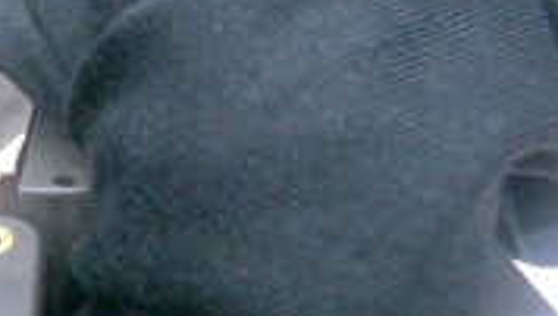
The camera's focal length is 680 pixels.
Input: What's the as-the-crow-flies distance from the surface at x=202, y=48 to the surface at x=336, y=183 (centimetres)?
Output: 2 cm
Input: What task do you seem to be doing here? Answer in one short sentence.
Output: I seem to be handling a piece of dark cloth, perhaps to fold or move it.
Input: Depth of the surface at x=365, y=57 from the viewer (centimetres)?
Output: Approximately 7 cm.
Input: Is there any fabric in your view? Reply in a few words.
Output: Yes, there is.
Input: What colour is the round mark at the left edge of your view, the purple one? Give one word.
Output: Yellow
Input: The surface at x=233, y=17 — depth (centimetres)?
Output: The depth is 7 cm.
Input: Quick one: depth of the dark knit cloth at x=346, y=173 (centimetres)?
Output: About 6 cm.
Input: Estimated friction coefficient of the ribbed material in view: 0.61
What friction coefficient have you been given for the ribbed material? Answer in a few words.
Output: About 0.61
